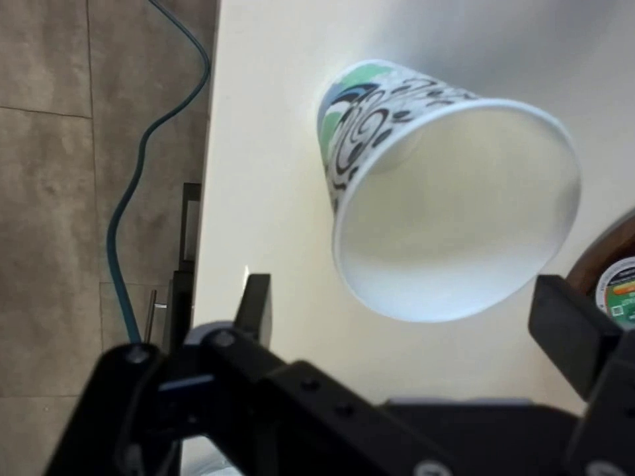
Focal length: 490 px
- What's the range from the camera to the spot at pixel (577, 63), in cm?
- 26.2 cm.
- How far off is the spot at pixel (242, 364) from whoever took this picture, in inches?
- 4.1 in.
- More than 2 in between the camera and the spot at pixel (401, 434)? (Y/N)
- Y.
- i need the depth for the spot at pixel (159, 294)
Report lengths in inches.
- 54.3 in.
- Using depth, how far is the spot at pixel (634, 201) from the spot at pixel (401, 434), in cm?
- 32.1 cm.
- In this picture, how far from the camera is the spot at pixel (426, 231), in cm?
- 20.3 cm.
